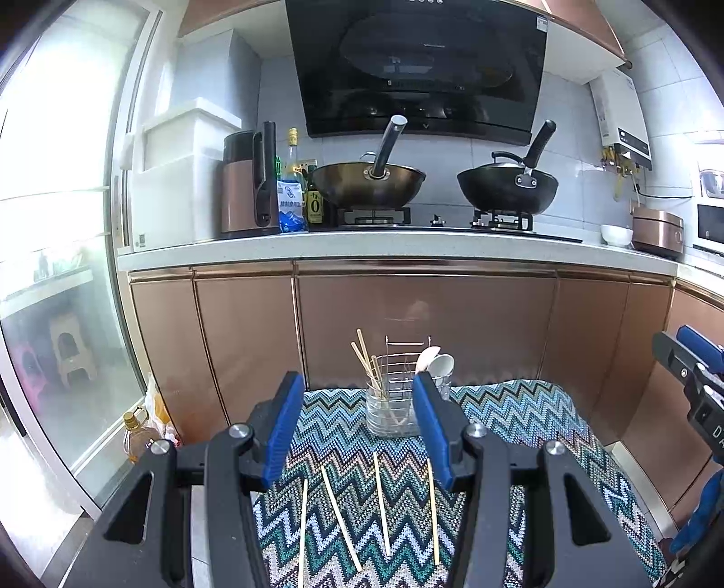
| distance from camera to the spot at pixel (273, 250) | 52.9 centimetres |
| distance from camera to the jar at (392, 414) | 43.6 centimetres |
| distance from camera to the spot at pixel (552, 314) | 52.5 centimetres |
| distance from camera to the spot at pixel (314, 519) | 29.6 centimetres |
